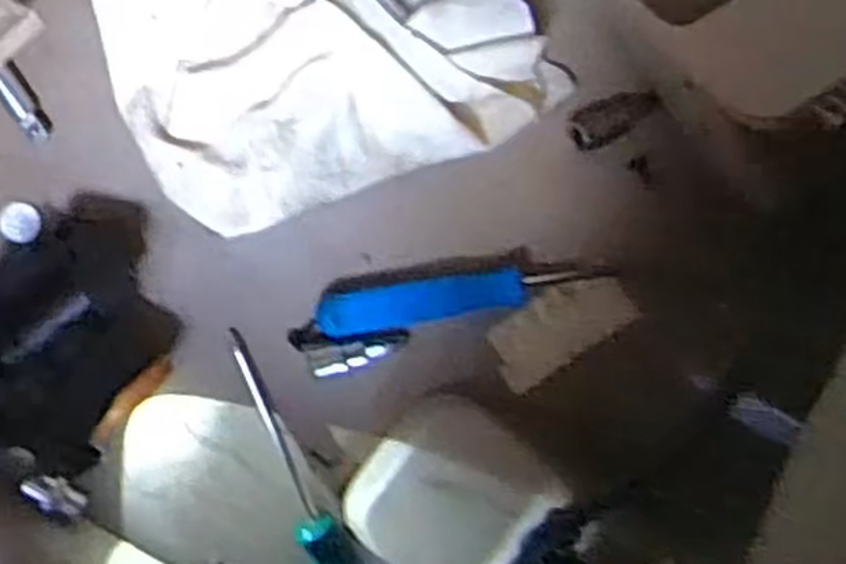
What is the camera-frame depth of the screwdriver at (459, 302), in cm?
46.8
